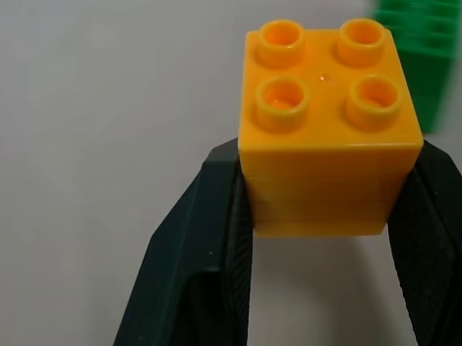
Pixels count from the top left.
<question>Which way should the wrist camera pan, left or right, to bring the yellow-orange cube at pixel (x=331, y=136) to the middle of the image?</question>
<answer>right</answer>
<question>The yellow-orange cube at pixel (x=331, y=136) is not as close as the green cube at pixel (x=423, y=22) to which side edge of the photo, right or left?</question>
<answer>right</answer>
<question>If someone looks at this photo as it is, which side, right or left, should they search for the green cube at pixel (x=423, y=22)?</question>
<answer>right</answer>
